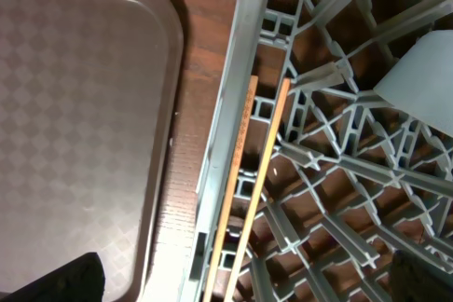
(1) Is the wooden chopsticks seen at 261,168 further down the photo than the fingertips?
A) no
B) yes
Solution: A) no
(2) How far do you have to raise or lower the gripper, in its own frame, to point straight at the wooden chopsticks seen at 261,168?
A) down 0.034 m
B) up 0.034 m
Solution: A) down 0.034 m
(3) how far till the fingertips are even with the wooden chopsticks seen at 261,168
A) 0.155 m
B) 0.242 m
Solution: A) 0.155 m
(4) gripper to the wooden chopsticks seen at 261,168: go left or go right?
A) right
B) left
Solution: A) right
